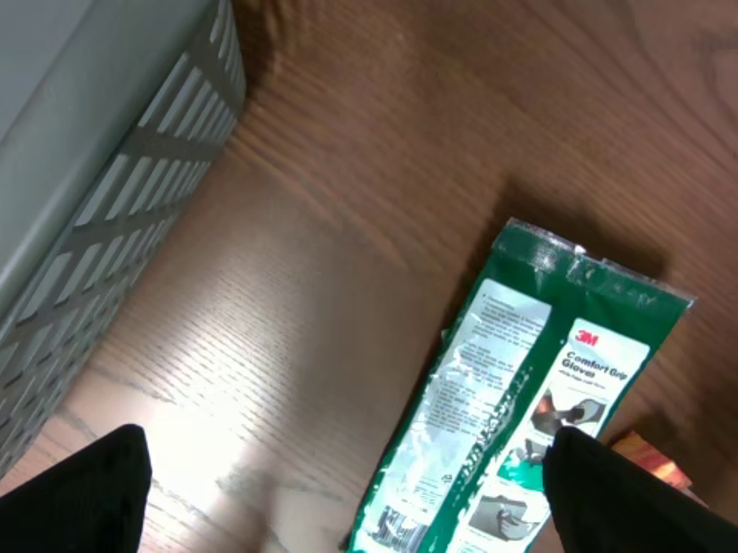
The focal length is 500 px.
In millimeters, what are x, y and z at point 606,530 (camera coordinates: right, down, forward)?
(37, 40, 79)

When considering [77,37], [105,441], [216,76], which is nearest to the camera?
[105,441]

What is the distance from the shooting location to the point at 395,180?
1.199 feet

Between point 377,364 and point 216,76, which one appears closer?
point 216,76

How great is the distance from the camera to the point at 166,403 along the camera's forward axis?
0.379 meters

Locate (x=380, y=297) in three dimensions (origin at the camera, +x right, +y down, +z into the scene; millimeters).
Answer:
(8, 16, 377)

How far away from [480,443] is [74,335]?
0.279 m

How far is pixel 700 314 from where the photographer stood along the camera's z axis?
394 millimetres

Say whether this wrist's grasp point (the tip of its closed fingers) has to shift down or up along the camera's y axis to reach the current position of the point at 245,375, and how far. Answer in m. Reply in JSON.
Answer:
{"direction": "down", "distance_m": 0.042}

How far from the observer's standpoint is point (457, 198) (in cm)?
37.0

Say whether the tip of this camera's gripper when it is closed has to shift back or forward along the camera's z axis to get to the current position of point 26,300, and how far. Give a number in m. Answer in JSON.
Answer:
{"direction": "forward", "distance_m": 0.061}

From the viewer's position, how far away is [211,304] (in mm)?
370

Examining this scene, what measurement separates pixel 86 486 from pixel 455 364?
305 millimetres

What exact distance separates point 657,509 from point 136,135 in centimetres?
16.9

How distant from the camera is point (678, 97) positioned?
370 millimetres

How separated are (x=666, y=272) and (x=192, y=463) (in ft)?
1.294

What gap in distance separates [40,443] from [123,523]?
0.369m

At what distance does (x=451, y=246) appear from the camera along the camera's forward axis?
0.375 m

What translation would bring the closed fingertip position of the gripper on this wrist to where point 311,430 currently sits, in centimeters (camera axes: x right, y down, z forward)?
(-4.0, 8.7, 29.4)

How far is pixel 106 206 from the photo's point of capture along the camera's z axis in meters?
0.178

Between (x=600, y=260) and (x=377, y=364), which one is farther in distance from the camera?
(x=377, y=364)

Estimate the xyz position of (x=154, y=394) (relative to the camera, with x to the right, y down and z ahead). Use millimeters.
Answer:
(-166, 91, 377)

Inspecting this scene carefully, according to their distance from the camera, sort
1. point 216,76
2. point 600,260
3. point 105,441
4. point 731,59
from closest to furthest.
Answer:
point 105,441, point 216,76, point 600,260, point 731,59

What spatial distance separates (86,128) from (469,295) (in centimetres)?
27.0

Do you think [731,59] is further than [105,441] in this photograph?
Yes

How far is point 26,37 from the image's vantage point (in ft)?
1.104

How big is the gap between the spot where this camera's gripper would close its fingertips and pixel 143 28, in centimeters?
12.6
